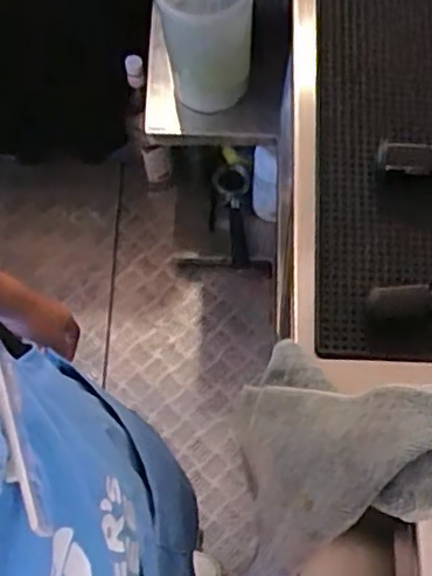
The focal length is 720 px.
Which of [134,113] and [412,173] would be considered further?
[134,113]

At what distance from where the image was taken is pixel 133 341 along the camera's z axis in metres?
1.475

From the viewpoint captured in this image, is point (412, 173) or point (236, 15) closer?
point (412, 173)

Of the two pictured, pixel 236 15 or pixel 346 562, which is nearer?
pixel 346 562

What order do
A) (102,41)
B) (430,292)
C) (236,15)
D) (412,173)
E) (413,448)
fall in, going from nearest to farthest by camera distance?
(413,448), (430,292), (412,173), (236,15), (102,41)

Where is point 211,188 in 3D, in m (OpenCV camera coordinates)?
(-0.005, -0.194, 1.512)

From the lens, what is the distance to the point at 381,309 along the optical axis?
1.773 ft

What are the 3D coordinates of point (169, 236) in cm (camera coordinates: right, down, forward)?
(-9.3, -9.9, 153.8)

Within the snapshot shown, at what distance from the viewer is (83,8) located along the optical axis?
1.364 meters

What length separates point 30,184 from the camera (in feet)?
5.033

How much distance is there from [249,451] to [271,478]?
0.173ft

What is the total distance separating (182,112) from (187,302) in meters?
0.460

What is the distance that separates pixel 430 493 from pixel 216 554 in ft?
3.199

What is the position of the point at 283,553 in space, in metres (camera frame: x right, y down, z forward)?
(0.046, 0.182, 0.469)

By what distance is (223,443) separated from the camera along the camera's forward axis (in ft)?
4.514

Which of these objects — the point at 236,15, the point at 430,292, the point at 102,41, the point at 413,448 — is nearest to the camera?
the point at 413,448

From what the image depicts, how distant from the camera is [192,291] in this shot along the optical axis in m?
1.524

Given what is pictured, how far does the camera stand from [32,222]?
59.65 inches

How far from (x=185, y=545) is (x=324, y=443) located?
247 millimetres

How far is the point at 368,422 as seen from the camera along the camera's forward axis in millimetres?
416

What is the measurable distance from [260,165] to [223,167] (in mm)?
141

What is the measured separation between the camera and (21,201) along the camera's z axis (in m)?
1.521

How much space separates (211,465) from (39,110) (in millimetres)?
785
